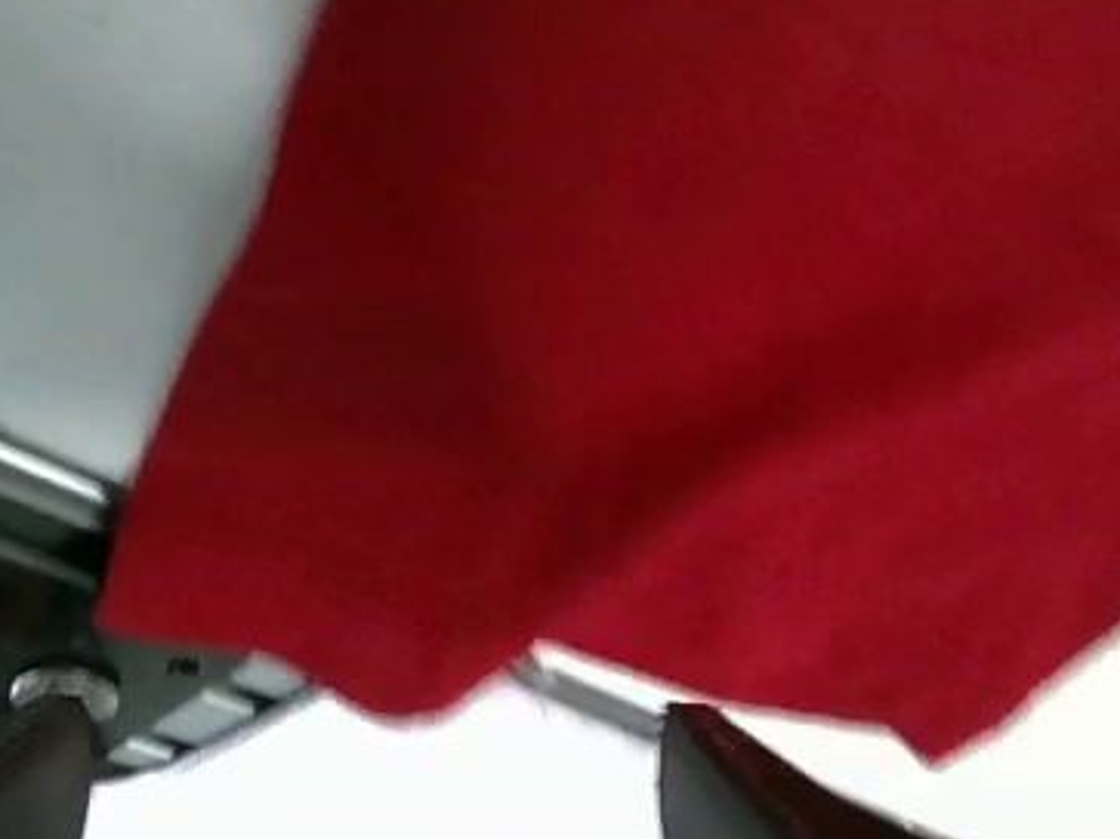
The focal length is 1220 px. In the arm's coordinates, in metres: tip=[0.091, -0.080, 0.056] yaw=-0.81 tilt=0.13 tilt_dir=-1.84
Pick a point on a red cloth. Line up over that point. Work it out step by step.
Red cloth: at (809, 260)
Spot straight below the gripper: (354, 422)
Gap right in the picture ≈ 0.057 m
Gap up in the picture ≈ 0.033 m
Picture right, in the arm's axes = (cos(yaw), sin(yaw)) = (cos(-0.81), sin(-0.81)) = (0.689, -0.724)
Picture up, in the arm's axes = (-sin(yaw), cos(yaw)) = (0.724, 0.689)
Move = gap right · picture right + gap up · picture up = 0.057 · (0.689, -0.724) + 0.033 · (0.724, 0.689) = (0.063, -0.019) m
Goal = tip + move = (0.091, -0.080) + (0.063, -0.019) = (0.154, -0.099) m
Length of the move = √(0.063² + (-0.019)²) = 0.066 m
Lined up before the move (within 0.02 m)? 0.066 ≥ 0.02, so no
